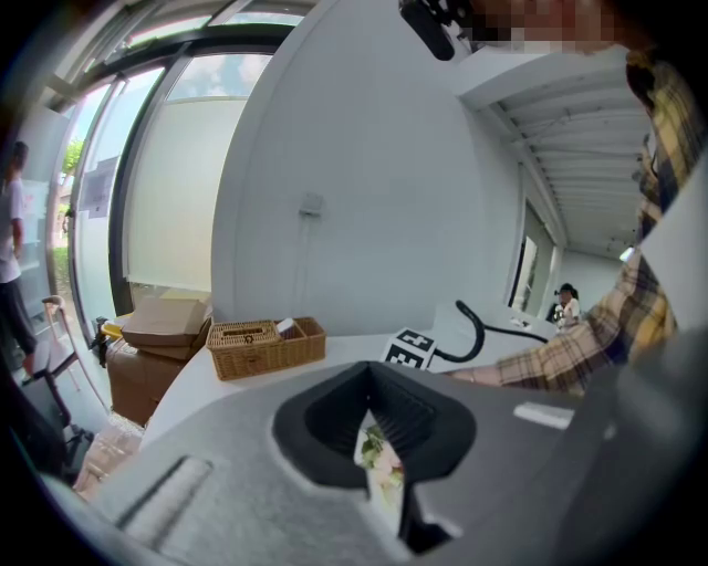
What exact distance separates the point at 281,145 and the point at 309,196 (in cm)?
25.5

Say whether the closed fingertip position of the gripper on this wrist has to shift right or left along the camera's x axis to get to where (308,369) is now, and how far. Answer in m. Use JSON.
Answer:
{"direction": "left", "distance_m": 0.155}

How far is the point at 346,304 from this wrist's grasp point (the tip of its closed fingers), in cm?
70.1

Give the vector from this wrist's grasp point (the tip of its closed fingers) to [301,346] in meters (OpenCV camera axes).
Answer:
(-0.169, 0.125, 0.323)

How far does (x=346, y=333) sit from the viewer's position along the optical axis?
0.841m

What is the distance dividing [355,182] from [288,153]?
31.4 cm

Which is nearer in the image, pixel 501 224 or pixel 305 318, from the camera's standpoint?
pixel 305 318

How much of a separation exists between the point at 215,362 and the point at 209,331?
8.9cm

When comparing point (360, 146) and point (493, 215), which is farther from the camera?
point (493, 215)

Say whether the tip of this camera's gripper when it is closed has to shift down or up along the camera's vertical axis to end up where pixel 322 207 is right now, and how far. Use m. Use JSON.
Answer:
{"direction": "up", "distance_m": 0.372}

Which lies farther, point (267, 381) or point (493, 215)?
point (493, 215)

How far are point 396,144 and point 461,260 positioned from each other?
2.767 ft

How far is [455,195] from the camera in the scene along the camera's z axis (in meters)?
0.908

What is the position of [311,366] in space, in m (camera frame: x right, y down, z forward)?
(-0.141, 0.247, 0.449)

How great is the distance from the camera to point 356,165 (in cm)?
66.1

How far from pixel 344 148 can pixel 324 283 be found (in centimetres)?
61.9

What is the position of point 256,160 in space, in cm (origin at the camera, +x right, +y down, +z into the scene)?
(-40.9, -48.3, 51.1)

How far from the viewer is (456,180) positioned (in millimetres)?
888

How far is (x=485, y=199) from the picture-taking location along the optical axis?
1.037 metres

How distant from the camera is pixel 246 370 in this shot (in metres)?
0.344

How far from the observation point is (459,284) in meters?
1.104

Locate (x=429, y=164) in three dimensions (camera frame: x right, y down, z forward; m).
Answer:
(0.399, -0.675, 0.791)

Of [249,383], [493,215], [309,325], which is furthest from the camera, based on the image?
[493,215]

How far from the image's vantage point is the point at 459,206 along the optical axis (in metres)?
0.941

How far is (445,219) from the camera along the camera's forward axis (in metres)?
0.917

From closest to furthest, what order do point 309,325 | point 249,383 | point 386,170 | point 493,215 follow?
point 249,383, point 309,325, point 386,170, point 493,215

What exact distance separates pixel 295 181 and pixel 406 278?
0.715 meters
